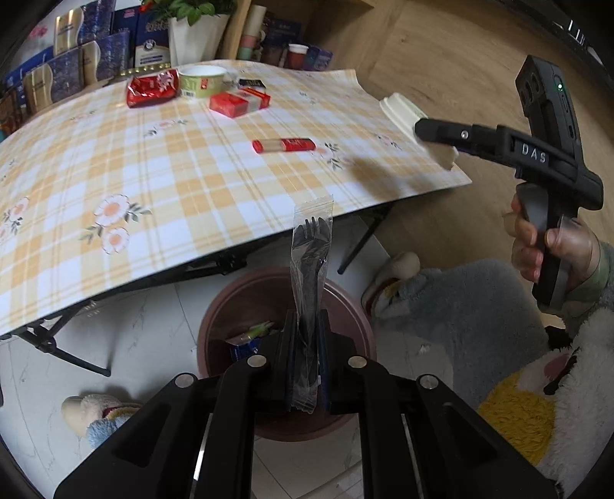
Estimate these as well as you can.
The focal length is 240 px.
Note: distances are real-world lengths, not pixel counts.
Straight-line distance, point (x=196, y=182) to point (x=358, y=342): 328 mm.
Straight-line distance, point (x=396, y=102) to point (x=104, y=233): 268 mm.
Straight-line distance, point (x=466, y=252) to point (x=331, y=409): 796 mm.
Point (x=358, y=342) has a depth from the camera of 362 mm.
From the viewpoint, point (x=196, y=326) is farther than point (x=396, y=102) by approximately 426 mm.
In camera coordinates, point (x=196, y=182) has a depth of 209 mm.
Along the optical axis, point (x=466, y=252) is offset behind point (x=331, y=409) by 592 mm.
